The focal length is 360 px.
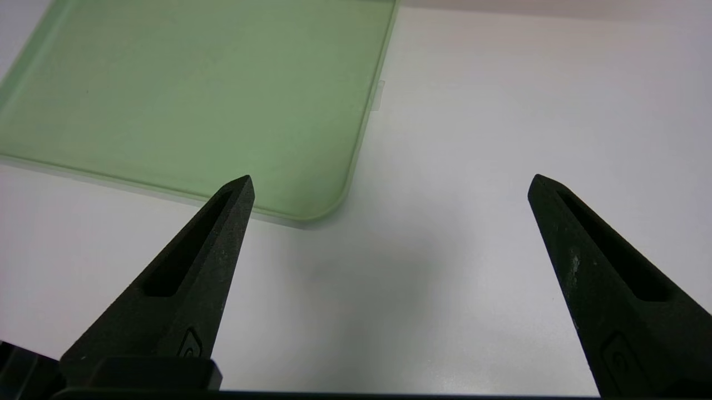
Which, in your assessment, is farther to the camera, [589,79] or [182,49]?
[182,49]

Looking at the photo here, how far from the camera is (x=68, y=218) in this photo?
315 millimetres

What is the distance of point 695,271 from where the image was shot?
0.763 feet

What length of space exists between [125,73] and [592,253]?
1.387 ft

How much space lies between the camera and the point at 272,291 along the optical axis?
0.27 meters

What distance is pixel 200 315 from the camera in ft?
0.26

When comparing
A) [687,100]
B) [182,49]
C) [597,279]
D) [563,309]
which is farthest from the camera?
[182,49]

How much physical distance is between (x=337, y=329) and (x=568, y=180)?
0.20 meters

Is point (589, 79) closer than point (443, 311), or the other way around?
point (443, 311)

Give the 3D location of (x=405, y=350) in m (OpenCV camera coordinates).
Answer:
(0.032, 0.100, 0.242)

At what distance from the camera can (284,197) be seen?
29.0 centimetres

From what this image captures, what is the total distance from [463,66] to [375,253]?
0.18 metres

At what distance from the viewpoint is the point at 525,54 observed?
0.30 m

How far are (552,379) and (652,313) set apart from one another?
0.19 m

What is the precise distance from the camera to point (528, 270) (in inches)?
9.74

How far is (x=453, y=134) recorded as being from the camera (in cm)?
28.8

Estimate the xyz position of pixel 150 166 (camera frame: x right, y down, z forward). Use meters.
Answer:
(-0.185, -0.032, 0.319)

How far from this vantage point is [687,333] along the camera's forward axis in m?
0.07

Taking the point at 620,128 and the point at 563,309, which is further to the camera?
the point at 620,128

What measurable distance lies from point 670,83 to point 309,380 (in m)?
0.35

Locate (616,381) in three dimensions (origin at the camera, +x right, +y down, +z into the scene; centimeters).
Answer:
(5.3, 3.7, 7.4)

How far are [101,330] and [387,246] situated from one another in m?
0.21

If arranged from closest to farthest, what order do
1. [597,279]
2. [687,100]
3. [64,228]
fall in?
[597,279]
[687,100]
[64,228]
